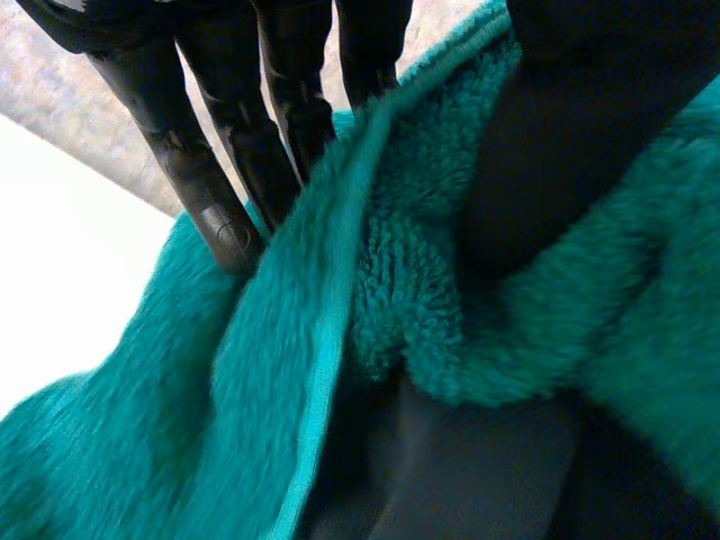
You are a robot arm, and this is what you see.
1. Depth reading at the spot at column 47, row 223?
17.6 inches
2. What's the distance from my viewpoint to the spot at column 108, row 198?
18.2 inches
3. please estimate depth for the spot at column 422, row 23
18.5 inches
